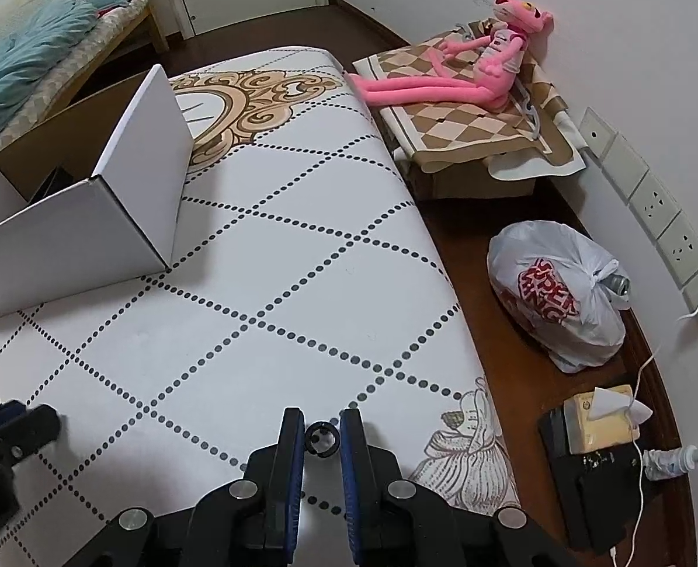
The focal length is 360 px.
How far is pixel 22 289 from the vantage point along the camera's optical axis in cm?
15.2

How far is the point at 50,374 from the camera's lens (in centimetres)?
14.3

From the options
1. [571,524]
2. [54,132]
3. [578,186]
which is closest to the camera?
[54,132]

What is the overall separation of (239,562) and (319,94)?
28.8 centimetres

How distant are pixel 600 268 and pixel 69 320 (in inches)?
25.35

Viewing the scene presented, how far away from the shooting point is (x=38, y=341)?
0.155 meters

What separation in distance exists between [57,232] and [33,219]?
0.050 ft

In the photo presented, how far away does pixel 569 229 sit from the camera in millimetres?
554

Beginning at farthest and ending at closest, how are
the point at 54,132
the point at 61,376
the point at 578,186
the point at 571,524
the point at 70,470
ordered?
the point at 578,186 > the point at 571,524 > the point at 54,132 > the point at 61,376 > the point at 70,470

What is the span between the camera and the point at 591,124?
1.700ft

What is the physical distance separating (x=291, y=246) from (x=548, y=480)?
1.887ft

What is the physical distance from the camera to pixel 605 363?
55.3cm

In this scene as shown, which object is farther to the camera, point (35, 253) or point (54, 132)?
point (54, 132)

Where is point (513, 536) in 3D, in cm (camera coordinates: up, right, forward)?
(-4.9, 3.4, 5.3)

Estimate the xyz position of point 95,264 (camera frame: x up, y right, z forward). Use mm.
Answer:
(14, -131, 154)

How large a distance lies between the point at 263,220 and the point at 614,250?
674mm

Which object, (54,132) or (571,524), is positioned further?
(571,524)

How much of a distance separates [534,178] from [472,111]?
6.85 inches

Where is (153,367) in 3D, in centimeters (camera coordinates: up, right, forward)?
(-3.7, -8.9, 14.4)

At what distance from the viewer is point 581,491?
428 millimetres

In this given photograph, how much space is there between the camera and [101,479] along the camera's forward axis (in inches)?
4.54

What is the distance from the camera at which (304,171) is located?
8.07 inches

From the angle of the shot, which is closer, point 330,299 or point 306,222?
point 330,299
